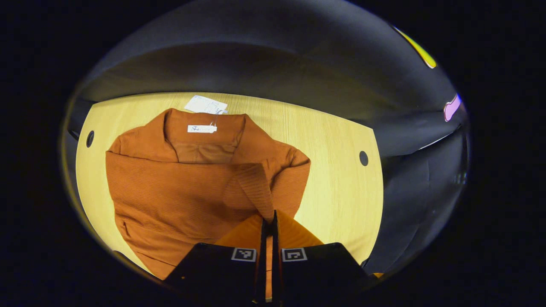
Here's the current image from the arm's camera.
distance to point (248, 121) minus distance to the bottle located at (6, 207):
No bottle in view.
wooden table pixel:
(337, 170)
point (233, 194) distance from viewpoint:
191 mm.
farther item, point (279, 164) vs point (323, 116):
Point (323, 116).
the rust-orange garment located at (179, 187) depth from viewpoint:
173 mm.
